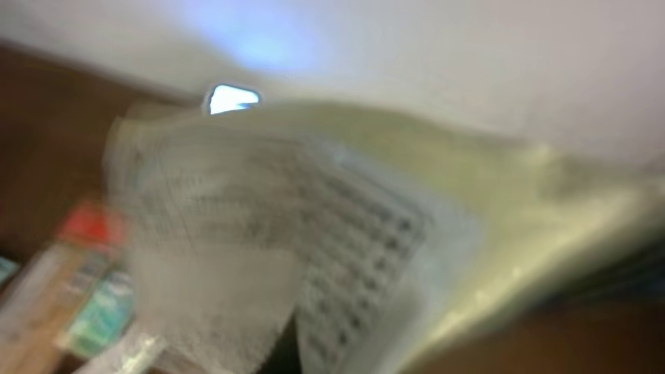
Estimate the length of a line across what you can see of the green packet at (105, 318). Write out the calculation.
Real size ≈ 5.4 cm
Edges: (85, 304), (122, 331)
Size in pixels = √((122 - 85)² + (331 - 304)²) = 46 px
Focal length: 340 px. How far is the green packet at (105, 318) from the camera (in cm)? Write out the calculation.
Distance = focal length · real size / size in pixels = 340 · 5.4 / 46 = 39.9 cm
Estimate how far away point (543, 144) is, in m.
0.48
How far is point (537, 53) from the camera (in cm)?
37.5
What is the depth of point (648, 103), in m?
0.38
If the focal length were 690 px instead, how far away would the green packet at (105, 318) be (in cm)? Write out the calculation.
Distance = focal length · real size / size in pixels = 690 · 5.4 / 46 = 81.0 cm
